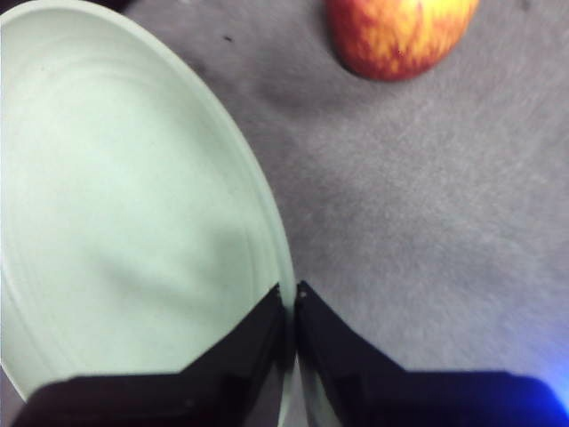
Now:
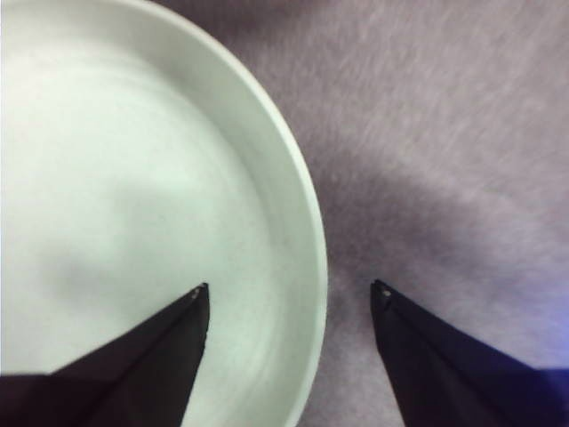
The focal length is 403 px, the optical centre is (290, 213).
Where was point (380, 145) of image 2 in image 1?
[423, 195]
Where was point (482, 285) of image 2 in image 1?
[493, 305]
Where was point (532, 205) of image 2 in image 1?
[535, 250]
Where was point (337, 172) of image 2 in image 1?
[390, 211]
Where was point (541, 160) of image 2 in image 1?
[543, 218]
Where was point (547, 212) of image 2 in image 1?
[545, 256]
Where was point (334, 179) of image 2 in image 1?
[387, 216]
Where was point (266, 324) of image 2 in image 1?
hidden
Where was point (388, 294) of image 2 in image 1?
on the gripper
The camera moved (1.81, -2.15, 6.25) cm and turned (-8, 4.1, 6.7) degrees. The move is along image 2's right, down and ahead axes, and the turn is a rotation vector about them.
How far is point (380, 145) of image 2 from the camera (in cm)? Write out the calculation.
In image 1: (423, 195)
Lens distortion: small
Corrected for the turn = (423, 195) rotated by (8, -4.1, -6.7) degrees = (388, 125)
Shift in y = 125 - 145 = -20 px
Pixels from centre = 125 - 213 = -88 px
Depth = (focal length · move down - pixels from centre · move ahead) / shift = (403 · (-2.15) - (-88) · 6.25) / (-20) = (-866.45 - (-550)) / (-20) = -316.45 / (-20) = 15.8 cm
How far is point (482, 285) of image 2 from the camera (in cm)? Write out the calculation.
In image 1: (493, 305)
Lens distortion: small
Corrected for the turn = (493, 305) rotated by (8, -4.1, -6.7) degrees = (461, 224)
Shift in y = 224 - 285 = -61 px
Pixels from centre = 224 - 213 = 11 px
Depth = (focal length · move down - pixels from centre · move ahead) / shift = (403 · (-2.15) - 11 · 6.25) / (-61) = (-866.45 - 68.75) / (-61) = -935.2 / (-61) = 15.3 cm
